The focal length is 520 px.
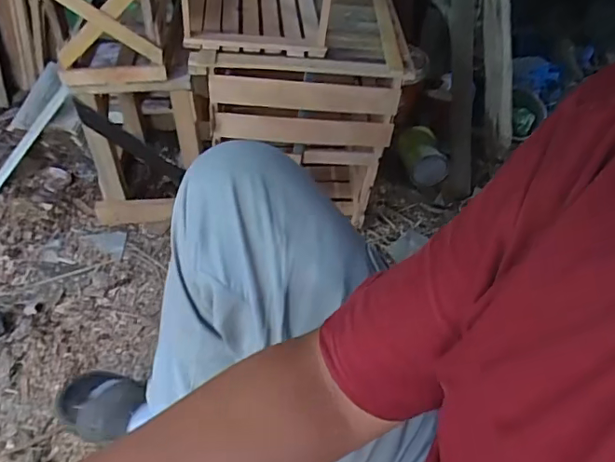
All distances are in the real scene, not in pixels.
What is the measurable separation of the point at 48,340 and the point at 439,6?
154.1 centimetres

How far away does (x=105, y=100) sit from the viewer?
3.343 feet

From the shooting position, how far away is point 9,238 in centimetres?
116.3

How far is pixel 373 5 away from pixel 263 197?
0.887m

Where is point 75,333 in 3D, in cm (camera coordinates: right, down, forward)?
(-43.9, 19.4, 98.5)

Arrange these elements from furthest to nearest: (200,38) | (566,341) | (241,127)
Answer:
(241,127), (200,38), (566,341)

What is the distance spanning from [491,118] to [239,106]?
0.836m

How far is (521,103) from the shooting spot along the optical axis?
5.292 feet

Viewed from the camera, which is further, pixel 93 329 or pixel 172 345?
pixel 93 329

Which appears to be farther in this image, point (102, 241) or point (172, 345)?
point (102, 241)

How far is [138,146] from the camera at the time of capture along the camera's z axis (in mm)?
1088

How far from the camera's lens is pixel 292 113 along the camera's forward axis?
3.181 ft

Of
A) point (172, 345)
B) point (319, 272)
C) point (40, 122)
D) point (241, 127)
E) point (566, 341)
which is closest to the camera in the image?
point (566, 341)

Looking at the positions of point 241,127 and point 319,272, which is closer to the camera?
point 319,272

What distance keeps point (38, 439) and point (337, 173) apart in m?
0.840

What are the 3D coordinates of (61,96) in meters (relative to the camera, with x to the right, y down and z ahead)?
(-0.604, -0.331, 1.283)

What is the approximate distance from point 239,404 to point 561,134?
0.800 ft

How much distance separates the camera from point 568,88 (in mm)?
1762

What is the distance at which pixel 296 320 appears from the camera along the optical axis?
45.9 centimetres

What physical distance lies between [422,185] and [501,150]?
302 mm

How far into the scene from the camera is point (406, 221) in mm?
1288

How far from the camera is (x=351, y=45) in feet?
3.320

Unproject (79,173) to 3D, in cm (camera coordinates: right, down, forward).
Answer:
(-57.5, -14.5, 131.8)
